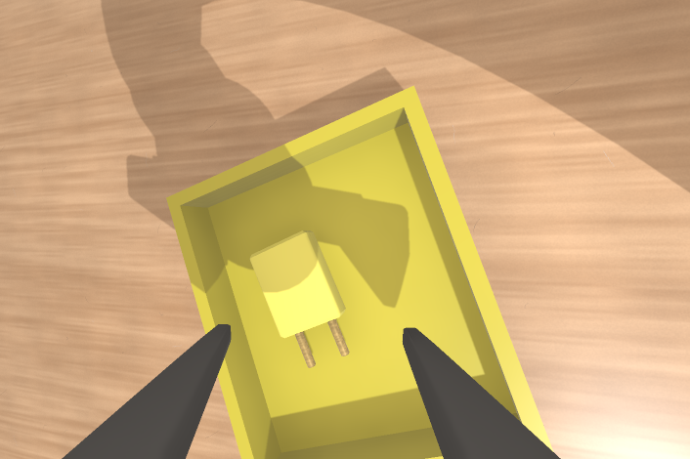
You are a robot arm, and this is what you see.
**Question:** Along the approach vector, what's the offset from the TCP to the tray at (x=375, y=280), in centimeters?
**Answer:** Roughly 2.8 centimeters.

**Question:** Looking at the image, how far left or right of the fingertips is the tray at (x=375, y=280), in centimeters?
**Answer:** 2.9 centimeters to the right.

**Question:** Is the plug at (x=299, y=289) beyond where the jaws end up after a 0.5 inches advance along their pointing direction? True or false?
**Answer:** True.

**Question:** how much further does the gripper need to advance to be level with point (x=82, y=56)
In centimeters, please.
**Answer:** Roughly 12.3 centimeters.

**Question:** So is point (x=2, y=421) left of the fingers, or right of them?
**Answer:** Left.

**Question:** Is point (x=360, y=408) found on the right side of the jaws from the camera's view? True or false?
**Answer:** True.

